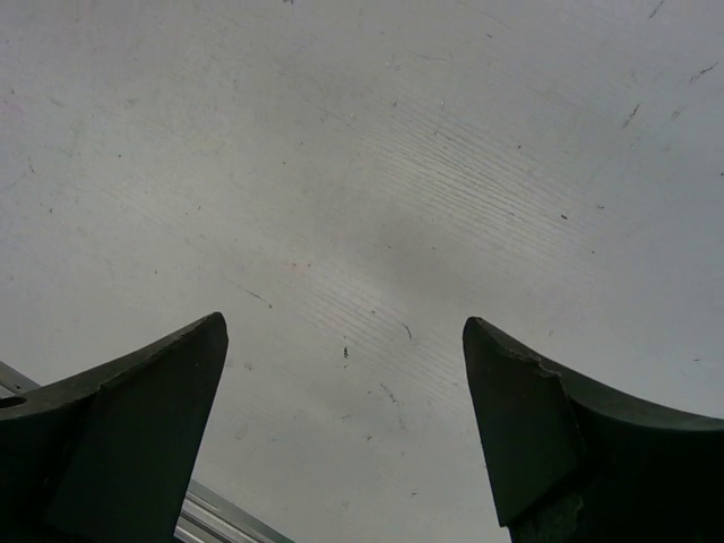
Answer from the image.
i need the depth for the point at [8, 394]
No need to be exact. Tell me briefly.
The point at [8, 394] sits about 14 in away.
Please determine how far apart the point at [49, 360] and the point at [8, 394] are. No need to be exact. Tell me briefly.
It's about 2 in.
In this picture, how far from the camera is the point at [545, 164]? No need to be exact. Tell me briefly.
About 11 in.
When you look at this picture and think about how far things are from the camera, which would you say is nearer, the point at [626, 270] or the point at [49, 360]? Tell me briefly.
The point at [626, 270] is the nearer one.
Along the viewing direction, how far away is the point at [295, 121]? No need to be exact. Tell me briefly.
It's roughly 12 in from the lens.
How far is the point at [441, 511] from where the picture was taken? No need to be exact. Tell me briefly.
It's about 12 in away.
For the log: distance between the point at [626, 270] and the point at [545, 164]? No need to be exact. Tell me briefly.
Just about 3 in.
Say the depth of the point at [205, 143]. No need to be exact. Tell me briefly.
Roughly 12 in.
